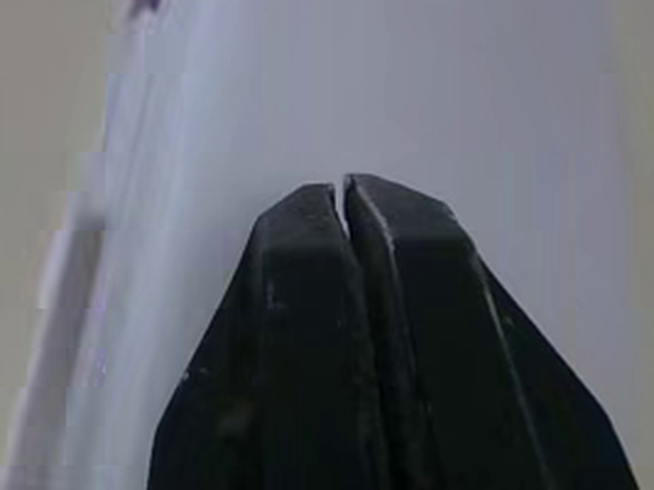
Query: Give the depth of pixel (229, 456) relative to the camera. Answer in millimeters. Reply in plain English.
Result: The camera sees pixel (229, 456) at a depth of 64 mm.
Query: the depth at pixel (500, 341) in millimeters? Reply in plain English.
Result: From where the picture was taken, pixel (500, 341) is about 70 mm away.
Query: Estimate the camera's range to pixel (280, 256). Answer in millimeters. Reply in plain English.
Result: Pixel (280, 256) sits 75 mm from the camera.
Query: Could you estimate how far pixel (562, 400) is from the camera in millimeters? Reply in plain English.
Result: Pixel (562, 400) lies at roughly 68 mm from the camera.
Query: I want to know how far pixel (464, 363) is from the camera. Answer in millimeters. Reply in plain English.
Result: The distance between the lens and pixel (464, 363) is 67 mm.
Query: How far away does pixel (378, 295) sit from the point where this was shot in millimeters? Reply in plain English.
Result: The camera sees pixel (378, 295) at a depth of 74 mm.
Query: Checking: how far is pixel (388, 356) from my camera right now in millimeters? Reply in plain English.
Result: Measured from the camera, pixel (388, 356) is 70 mm away.
